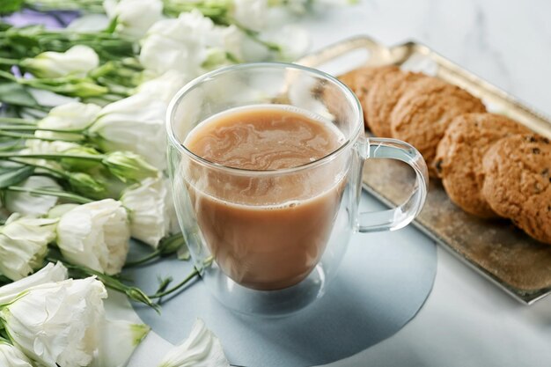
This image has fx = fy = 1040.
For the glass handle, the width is 32 millimeters.
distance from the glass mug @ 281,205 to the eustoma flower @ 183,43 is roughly 165 millimeters
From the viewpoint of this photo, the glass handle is 490 millimeters away.
